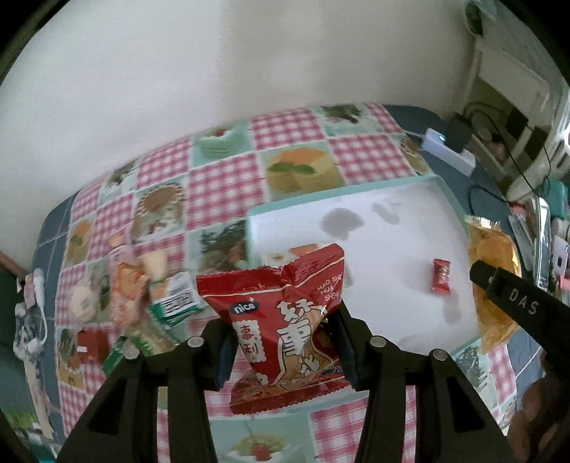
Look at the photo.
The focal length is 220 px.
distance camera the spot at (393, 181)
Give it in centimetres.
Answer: 26
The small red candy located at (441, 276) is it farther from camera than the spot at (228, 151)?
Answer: no
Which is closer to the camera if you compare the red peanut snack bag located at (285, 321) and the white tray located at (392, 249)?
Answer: red peanut snack bag
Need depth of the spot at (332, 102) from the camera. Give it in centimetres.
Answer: 38
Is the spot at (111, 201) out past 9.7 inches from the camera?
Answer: yes
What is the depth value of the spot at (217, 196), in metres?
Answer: 0.31
